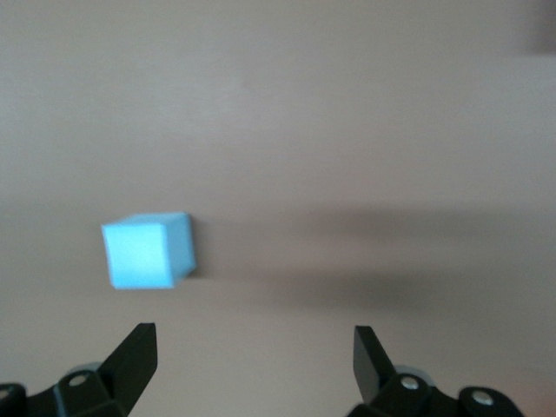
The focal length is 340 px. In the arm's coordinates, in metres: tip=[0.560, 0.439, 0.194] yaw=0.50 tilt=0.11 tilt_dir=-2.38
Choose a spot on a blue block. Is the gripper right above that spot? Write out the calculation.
Blue block: pixel (149, 247)
Going straight down, the gripper lands at: (288, 240)
Error right in the image ≈ -0.120 m
Error up in the image ≈ 0.008 m, after correcting for the viewing angle (in raw pixels, the point is below the landing spot)
Image right, in the arm's axes = (cos(yaw), sin(yaw)) = (cos(0.50), sin(0.50)) = (0.878, 0.479)
Image up, in the arm's axes = (-sin(yaw), cos(yaw)) = (-0.479, 0.878)
Move = error right × image right + error up × image up = -0.120 × (0.878, 0.479) + 0.008 × (-0.479, 0.878) = (-0.109, -0.050) m
New position = tip + move = (0.560, 0.439) + (-0.109, -0.050) = (0.451, 0.389) m
Distance to move = √((-0.109)² + (-0.050)²) = 0.120 m
Lined up (within 0.02 m)? 0.120 ≥ 0.02, so no
